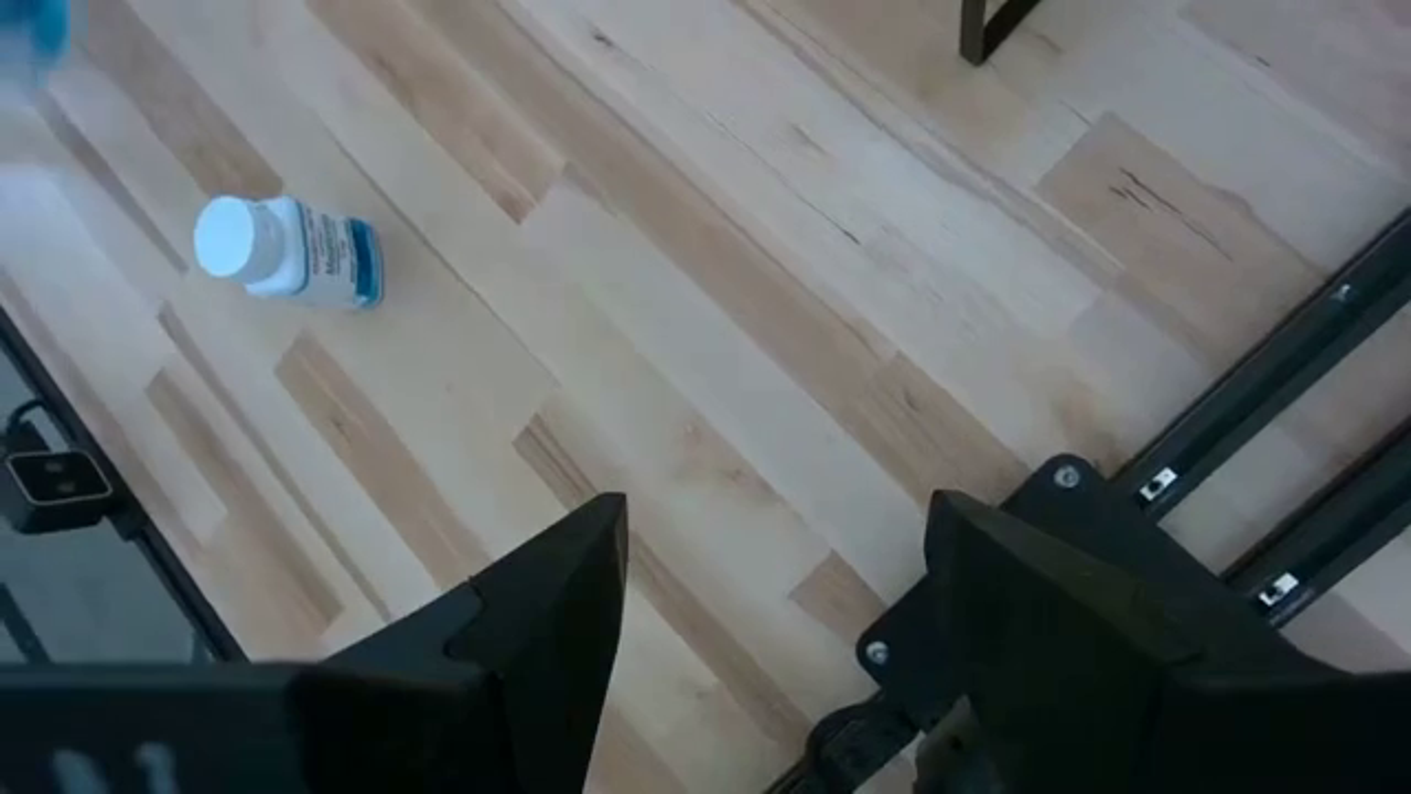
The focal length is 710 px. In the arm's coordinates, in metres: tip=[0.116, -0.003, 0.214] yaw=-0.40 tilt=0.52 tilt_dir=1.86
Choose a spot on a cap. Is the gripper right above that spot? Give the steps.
Cap: at (237, 223)
Going straight down, the gripper lands at: (915, 464)
Offset right in the picture: about -0.303 m
Offset up in the picture: about 0.114 m
Picture right, in the arm's axes = (cos(yaw), sin(yaw)) = (cos(-0.40), sin(-0.40)) = (0.921, -0.389)
Picture up, in the arm's axes = (-sin(yaw), cos(yaw)) = (0.389, 0.921)
Move = offset right * picture right + offset up * picture up = -0.303 * (0.921, -0.389) + 0.114 * (0.389, 0.921) = (-0.235, 0.223) m
Goal = tip + move = (0.116, -0.003) + (-0.235, 0.223) = (-0.119, 0.220) m
Length of the move = sqrt((-0.235)^2 + 0.223^2) = 0.324 m
Lined up (within 0.02 m)? 0.324 >= 0.02, so no
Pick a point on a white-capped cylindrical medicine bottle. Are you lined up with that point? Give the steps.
White-capped cylindrical medicine bottle: at (296, 252)
Going straight down, the gripper lands at: (915, 464)
Offset right in the picture: about -0.294 m
Offset up in the picture: about 0.105 m
Picture right, in the arm's axes = (cos(yaw), sin(yaw)) = (cos(-0.40), sin(-0.40)) = (0.921, -0.389)
Picture up, in the arm's axes = (-sin(yaw), cos(yaw)) = (0.389, 0.921)
Move = offset right * picture right + offset up * picture up = -0.294 * (0.921, -0.389) + 0.105 * (0.389, 0.921) = (-0.230, 0.211) m
Goal = tip + move = (0.116, -0.003) + (-0.230, 0.211) = (-0.114, 0.208) m
Length of the move = sqrt((-0.230)^2 + 0.211^2) = 0.312 m
Lined up (within 0.02 m)? 0.312 >= 0.02, so no
